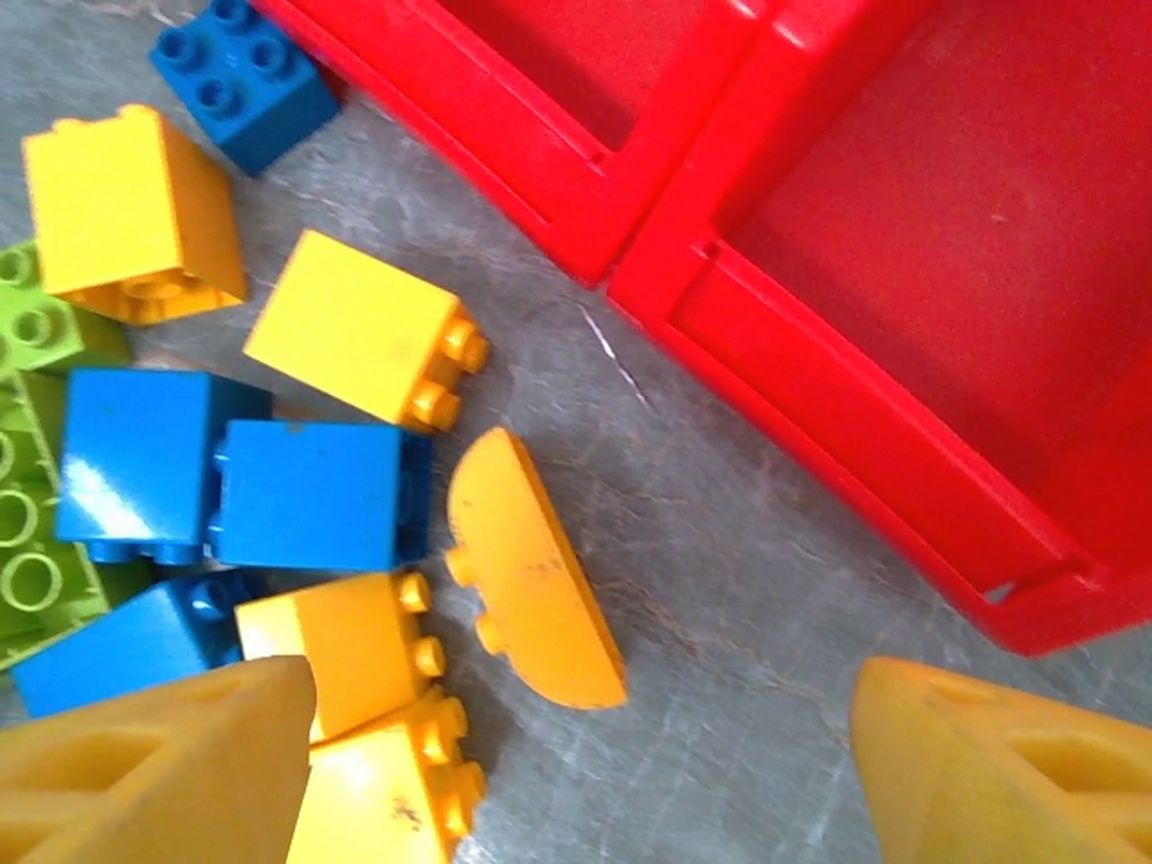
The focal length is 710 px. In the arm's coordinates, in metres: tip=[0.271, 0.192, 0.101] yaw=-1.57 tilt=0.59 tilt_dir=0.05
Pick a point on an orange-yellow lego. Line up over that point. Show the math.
Orange-yellow lego: pixel (513, 553)
Going straight down, the gripper lands at: (595, 627)
Offset right in the image ≈ -0.017 m
Offset up in the image ≈ 0.016 m
Image right, in the arm's axes = (cos(yaw), sin(yaw)) = (cos(-1.57), sin(-1.57)) = (0.001, -1.000)
Image up, in the arm's axes = (-sin(yaw), cos(yaw)) = (1.000, 0.001)
Move = offset right × image right + offset up × image up = -0.017 × (0.001, -1.000) + 0.016 × (1.000, 0.001) = (0.016, 0.017) m
Target = tip + move = (0.271, 0.192) + (0.016, 0.017) = (0.287, 0.209) m
Length of the move = √(0.016² + 0.017²) = 0.023 m
Already lined up (within 0.02 m)? 0.023 ≥ 0.02, so no
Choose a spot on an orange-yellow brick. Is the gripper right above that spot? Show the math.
Orange-yellow brick: pixel (137, 242)
Going straight down, the gripper lands at: (595, 627)
Offset right in the image ≈ -0.103 m
Offset up in the image ≈ 0.085 m
Image right, in the arm's axes = (cos(yaw), sin(yaw)) = (cos(-1.57), sin(-1.57)) = (0.001, -1.000)
Image up, in the arm's axes = (-sin(yaw), cos(yaw)) = (1.000, 0.001)
Move = offset right × image right + offset up × image up = -0.103 × (0.001, -1.000) + 0.085 × (1.000, 0.001) = (0.085, 0.103) m
Target = tip + move = (0.271, 0.192) + (0.085, 0.103) = (0.356, 0.295) m
Length of the move = √(0.085² + 0.103²) = 0.134 m
Lined up (within 0.02 m)? 0.134 ≥ 0.02, so no
